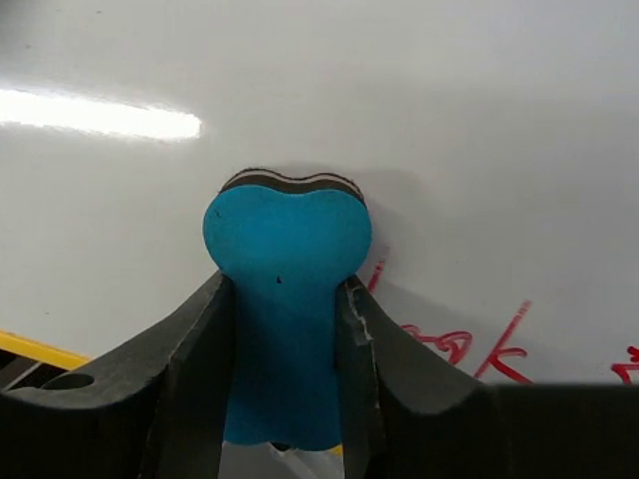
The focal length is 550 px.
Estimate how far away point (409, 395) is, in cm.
7.0
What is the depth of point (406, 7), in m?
0.127
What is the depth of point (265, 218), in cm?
12.5
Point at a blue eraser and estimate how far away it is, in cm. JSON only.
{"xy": [286, 229], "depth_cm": 12.5}
